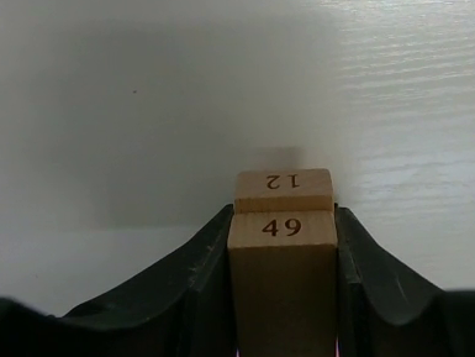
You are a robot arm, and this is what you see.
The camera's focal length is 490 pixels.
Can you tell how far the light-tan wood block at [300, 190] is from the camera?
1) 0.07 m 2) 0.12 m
2) 0.12 m

